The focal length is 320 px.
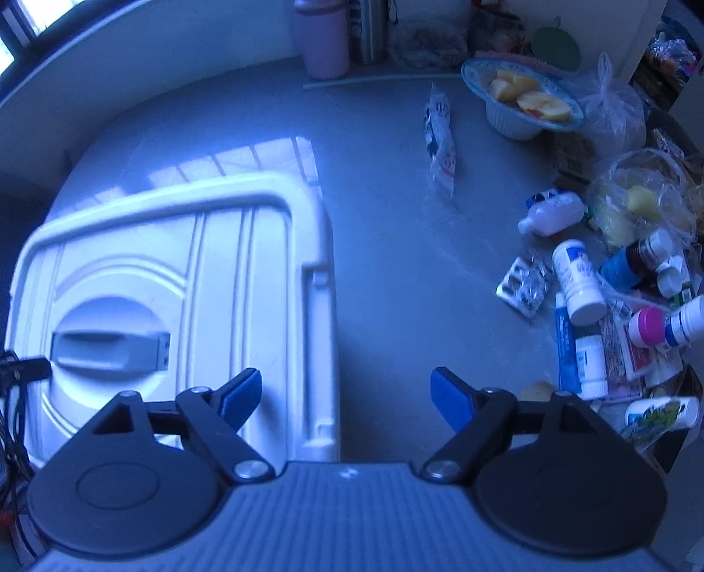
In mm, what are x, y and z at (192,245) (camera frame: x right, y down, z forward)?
(-96, -30, 185)

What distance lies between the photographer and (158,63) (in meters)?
0.47

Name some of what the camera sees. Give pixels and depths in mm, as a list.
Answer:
- sachet [440,145]: 391 mm
- pink bottle [325,39]: 416 mm
- blister pack [526,286]: 343 mm

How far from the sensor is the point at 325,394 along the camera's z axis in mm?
158

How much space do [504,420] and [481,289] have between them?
30.5 cm

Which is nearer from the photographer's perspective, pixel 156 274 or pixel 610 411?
pixel 156 274

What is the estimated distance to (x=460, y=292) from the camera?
1.170 feet

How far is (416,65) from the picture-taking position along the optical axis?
1.581ft

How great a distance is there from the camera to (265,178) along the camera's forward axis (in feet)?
0.61

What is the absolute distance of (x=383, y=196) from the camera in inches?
15.91

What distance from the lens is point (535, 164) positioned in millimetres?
409

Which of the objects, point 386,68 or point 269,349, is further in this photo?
point 386,68

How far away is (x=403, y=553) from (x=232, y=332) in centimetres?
14.8

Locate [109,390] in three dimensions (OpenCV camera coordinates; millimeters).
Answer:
(-151, 60, 162)

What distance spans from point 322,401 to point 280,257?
8.0cm

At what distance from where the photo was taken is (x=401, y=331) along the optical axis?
34.8 cm

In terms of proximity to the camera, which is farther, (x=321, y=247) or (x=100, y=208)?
(x=100, y=208)

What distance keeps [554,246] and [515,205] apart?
2.93 inches
